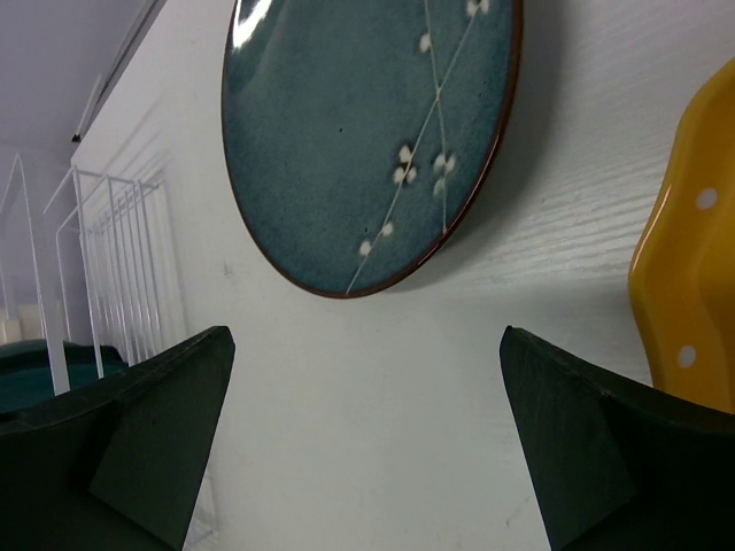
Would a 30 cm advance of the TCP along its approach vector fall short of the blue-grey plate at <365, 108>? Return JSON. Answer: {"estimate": false}
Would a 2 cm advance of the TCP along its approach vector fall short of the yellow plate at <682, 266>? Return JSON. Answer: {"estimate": false}
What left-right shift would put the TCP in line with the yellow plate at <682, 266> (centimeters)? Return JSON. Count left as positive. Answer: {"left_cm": -9.4}
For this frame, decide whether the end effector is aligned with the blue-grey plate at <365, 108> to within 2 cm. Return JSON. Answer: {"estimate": true}
